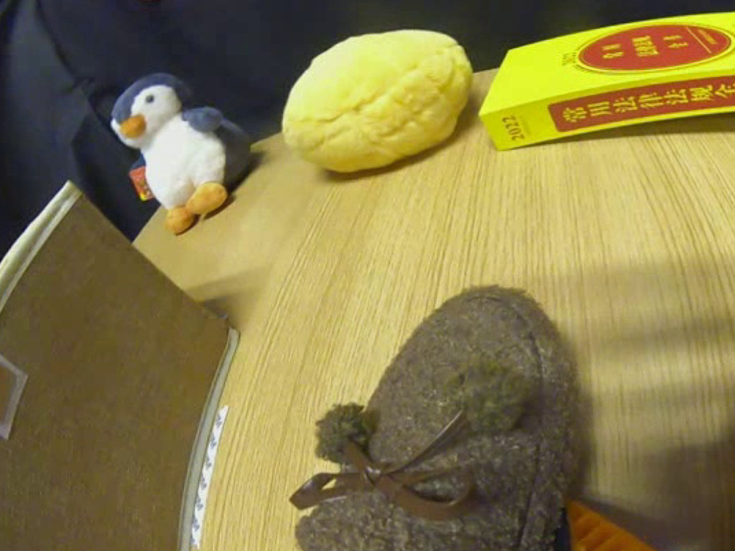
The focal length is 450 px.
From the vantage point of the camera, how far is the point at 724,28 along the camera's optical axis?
0.241 meters

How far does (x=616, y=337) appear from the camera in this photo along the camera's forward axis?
0.587ft

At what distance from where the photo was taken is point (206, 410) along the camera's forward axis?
0.276 metres

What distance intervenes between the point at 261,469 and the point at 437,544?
0.552 ft

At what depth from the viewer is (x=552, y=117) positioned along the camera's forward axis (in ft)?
0.950

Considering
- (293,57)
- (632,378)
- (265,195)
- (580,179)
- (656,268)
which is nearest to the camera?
(632,378)

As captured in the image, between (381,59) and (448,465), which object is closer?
(448,465)

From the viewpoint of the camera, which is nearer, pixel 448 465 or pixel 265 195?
pixel 448 465

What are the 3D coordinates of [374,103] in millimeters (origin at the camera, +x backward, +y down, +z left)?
(-327, -150, 4)

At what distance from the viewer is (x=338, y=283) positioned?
307 millimetres

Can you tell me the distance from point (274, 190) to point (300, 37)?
332 mm

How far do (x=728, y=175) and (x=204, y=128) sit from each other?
0.514 meters

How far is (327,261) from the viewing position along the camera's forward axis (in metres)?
0.333

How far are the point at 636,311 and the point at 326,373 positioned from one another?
0.172m

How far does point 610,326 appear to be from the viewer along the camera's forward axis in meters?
0.184

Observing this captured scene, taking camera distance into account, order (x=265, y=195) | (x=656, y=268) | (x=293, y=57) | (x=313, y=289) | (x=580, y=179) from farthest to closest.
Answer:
(x=293, y=57) → (x=265, y=195) → (x=313, y=289) → (x=580, y=179) → (x=656, y=268)

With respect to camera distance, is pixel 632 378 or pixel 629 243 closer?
pixel 632 378

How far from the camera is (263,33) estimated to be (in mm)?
617

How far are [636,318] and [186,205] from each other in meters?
0.504

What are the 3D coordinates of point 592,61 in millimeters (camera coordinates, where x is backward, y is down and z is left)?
(-292, -205, -158)

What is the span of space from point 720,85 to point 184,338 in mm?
400

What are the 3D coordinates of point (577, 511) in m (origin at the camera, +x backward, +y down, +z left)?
(-0.105, 0.080, -0.057)

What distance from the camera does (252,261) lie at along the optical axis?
0.393m
